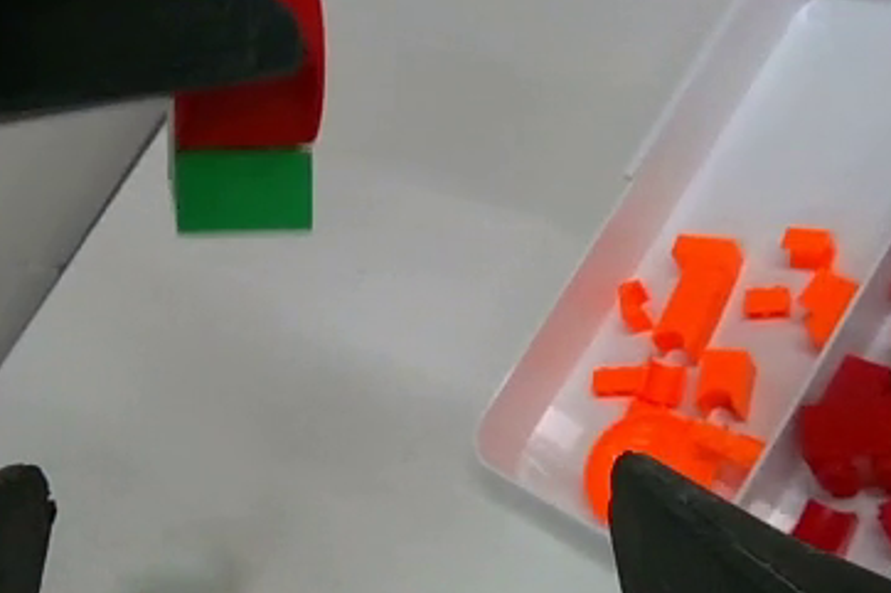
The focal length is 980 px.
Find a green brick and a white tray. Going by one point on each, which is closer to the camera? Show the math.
Green brick: at (222, 188), depth ~ 21.8 cm
White tray: at (852, 65), depth ~ 40.2 cm
Comparison: 21.8 < 40.2
Closer: green brick
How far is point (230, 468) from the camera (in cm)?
49.7
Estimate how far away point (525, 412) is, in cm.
40.1
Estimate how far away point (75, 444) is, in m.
0.575
